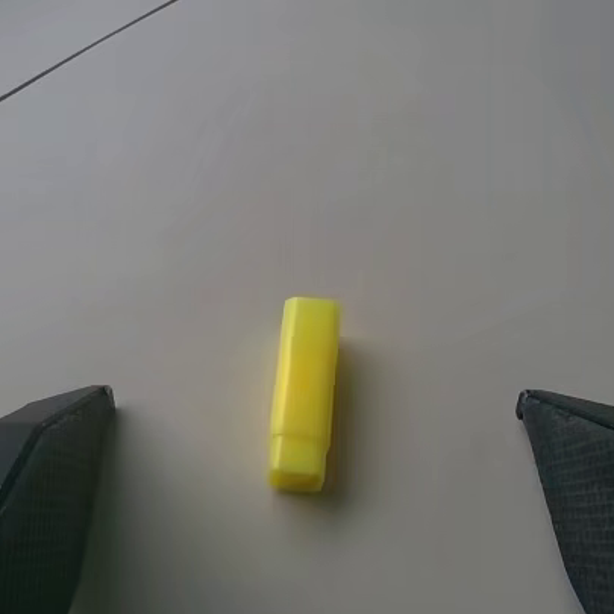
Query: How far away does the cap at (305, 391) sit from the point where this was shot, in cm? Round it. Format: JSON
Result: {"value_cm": 9}
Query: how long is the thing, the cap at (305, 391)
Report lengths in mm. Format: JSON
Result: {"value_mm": 32}
